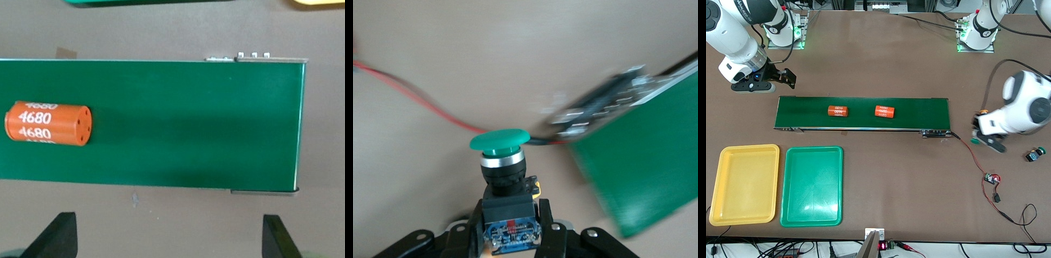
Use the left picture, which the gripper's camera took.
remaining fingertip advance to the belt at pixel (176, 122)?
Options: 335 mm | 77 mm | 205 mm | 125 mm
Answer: 205 mm
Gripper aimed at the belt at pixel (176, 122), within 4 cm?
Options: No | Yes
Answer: Yes
